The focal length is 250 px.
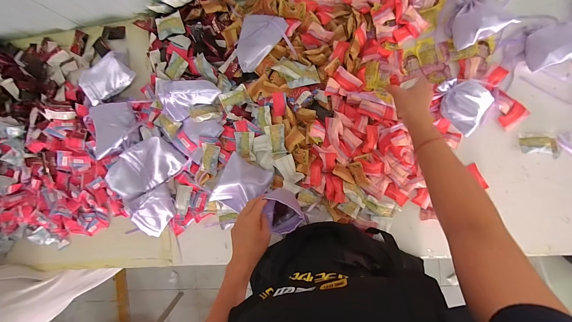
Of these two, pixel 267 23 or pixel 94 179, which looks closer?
pixel 267 23

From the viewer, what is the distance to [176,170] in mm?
663

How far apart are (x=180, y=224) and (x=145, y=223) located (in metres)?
0.090

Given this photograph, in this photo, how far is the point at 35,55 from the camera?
0.723 m

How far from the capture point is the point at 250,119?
0.641 metres

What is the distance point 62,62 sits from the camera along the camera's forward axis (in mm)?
722

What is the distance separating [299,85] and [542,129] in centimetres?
57.1

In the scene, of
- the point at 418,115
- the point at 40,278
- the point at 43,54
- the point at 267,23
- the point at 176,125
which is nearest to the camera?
the point at 418,115

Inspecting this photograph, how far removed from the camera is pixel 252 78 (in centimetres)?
63.4

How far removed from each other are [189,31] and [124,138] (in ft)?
1.074

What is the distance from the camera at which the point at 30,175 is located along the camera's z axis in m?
0.738

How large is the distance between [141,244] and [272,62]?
657 mm

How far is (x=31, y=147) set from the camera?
2.313 ft

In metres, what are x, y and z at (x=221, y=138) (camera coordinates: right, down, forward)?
(-0.168, -0.058, 0.650)

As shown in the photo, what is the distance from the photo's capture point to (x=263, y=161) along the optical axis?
0.657 meters

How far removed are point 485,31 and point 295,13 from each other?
42.2 centimetres

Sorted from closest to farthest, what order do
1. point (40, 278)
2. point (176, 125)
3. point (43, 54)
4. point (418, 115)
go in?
point (418, 115), point (176, 125), point (43, 54), point (40, 278)

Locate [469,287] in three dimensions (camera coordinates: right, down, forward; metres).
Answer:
(0.220, 0.152, 0.298)

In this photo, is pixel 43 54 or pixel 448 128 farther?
pixel 43 54

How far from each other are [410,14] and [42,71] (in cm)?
100.2

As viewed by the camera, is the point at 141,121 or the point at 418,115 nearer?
the point at 418,115

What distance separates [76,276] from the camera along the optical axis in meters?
0.888

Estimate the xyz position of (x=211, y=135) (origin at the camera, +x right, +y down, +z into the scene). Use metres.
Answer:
(-0.193, -0.067, 0.642)
